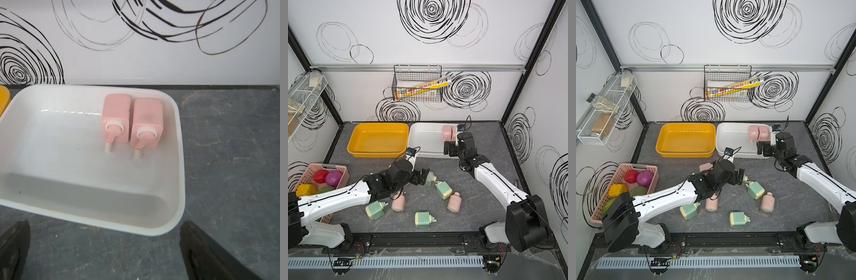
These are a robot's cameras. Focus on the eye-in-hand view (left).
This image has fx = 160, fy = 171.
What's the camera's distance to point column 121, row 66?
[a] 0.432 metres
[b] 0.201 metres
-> a
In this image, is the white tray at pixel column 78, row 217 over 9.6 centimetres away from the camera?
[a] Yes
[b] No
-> a
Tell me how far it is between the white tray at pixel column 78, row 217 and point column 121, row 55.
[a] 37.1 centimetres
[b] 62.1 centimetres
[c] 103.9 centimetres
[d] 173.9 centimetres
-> a
